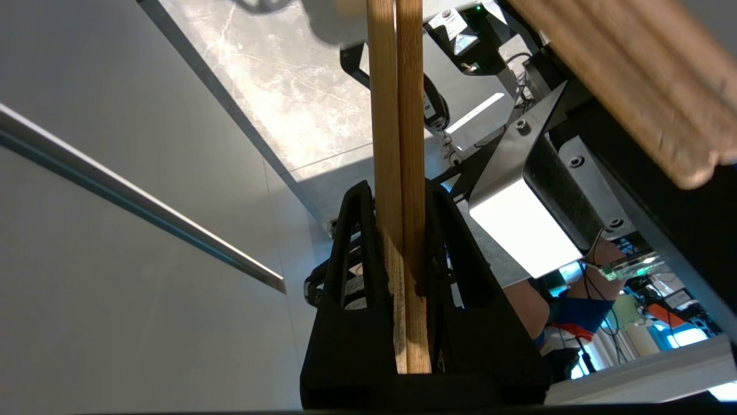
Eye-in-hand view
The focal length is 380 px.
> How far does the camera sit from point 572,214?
The depth is 322 mm.
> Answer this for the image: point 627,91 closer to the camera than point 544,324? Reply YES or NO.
YES.
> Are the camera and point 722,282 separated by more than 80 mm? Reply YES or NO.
YES.
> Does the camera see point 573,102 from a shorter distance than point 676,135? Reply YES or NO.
NO.
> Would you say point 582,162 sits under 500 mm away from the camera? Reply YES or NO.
YES.
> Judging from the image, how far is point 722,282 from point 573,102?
Roughly 161 mm.
